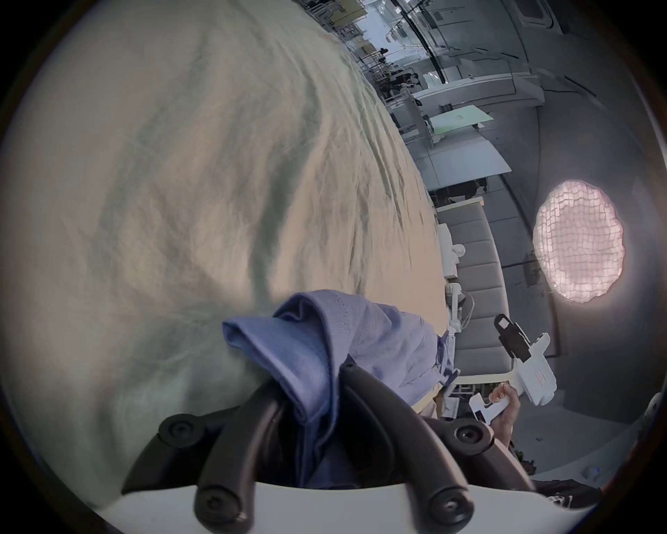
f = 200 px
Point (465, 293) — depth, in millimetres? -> Point (465, 293) sits about 899 mm away.
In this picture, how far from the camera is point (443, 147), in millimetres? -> Roughly 2917 mm.
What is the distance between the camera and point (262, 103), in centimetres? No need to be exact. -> That's 11 cm.
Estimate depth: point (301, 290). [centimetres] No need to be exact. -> It's 12 cm away.
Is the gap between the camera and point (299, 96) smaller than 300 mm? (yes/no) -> Yes.
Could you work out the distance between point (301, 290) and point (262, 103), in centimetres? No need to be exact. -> Looks like 15 cm.
